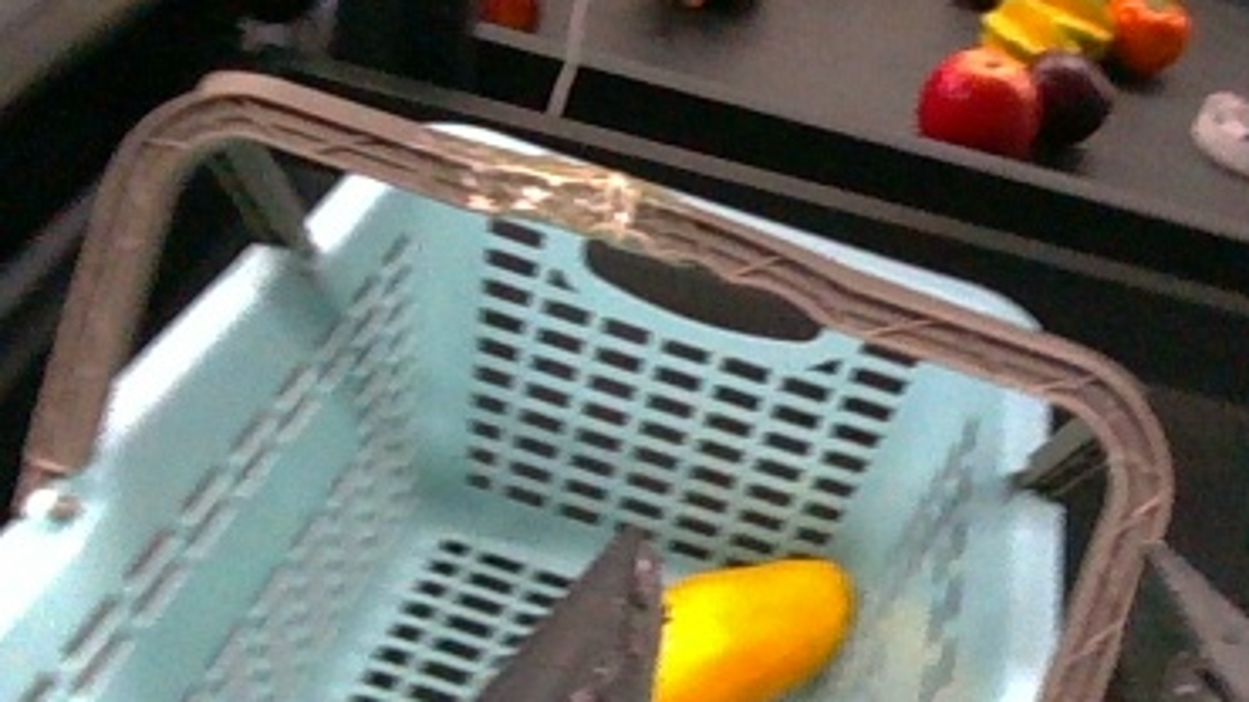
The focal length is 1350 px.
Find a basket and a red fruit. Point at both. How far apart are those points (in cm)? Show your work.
Basket: at (362, 464), depth: about 56.1 cm
Red fruit: at (977, 99), depth: about 106.8 cm
Offset in the image plane: about 41.3 cm
Depth offset = 106.8 - 56.1 = 50.7 cm
Straight-line distance = sqrt(offset in the image plane^2 + depth offset^2) = sqrt(41.3^2 + 50.7^2) = 65.4 cm
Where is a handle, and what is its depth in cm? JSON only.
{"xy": [241, 116], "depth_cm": 34.0}
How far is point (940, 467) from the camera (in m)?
0.57
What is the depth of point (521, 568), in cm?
63.8
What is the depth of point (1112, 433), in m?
0.33
